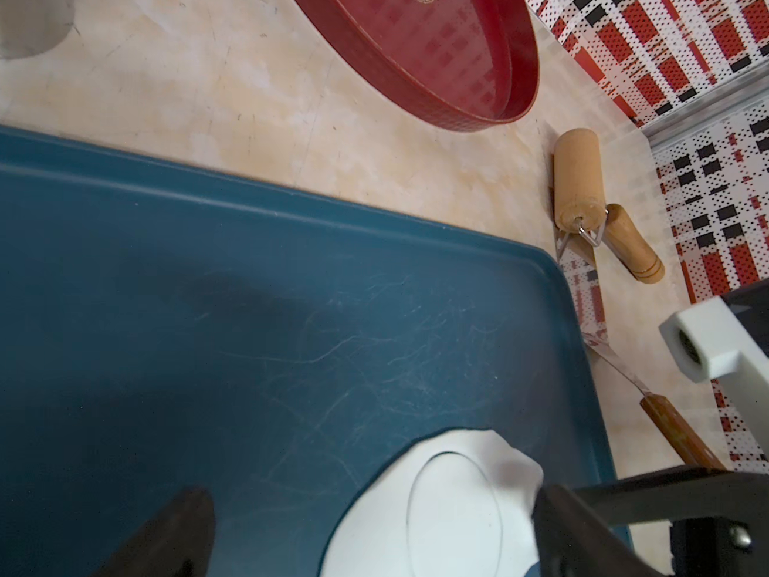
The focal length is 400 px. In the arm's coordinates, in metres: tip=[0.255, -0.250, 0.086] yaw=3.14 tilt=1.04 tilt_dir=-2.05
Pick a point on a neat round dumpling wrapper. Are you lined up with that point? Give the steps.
Neat round dumpling wrapper: pixel (454, 536)
Spot straight below the gripper: (259, 494)
Offset right in the image ≈ 0.097 m
Offset up in the image ≈ -0.020 m
Image right, in the arm's axes = (cos(yaw), sin(yaw)) = (cos(3.14), sin(3.14)) = (-1.000, 0.002)
Image up, in the arm's axes = (-sin(yaw), cos(yaw)) = (-0.002, -1.000)
Move = offset right * image right + offset up * image up = 0.097 * (-1.000, 0.002) + (-0.020) * (-0.002, -1.000) = (-0.097, 0.020) m
Goal = tip + move = (0.255, -0.250) + (-0.097, 0.020) = (0.158, -0.230) m
Length of the move = sqrt((-0.097)^2 + 0.020^2) = 0.099 m
Lined up (within 0.02 m)? 0.099 >= 0.02, so no
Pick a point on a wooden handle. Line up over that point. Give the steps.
Wooden handle: pixel (677, 431)
Spot straight below the gripper: (259, 494)
Offset right in the image ≈ 0.279 m
Offset up in the image ≈ 0.027 m
Image right, in the arm's axes = (cos(yaw), sin(yaw)) = (cos(3.14), sin(3.14)) = (-1.000, 0.002)
Image up, in the arm's axes = (-sin(yaw), cos(yaw)) = (-0.002, -1.000)
Move = offset right * image right + offset up * image up = 0.279 * (-1.000, 0.002) + 0.027 * (-0.002, -1.000) = (-0.279, -0.026) m
Goal = tip + move = (0.255, -0.250) + (-0.279, -0.026) = (-0.024, -0.276) m
Length of the move = sqrt((-0.279)^2 + (-0.026)^2) = 0.280 m
Lined up before the move (within 0.02 m)? 0.280 >= 0.02, so no
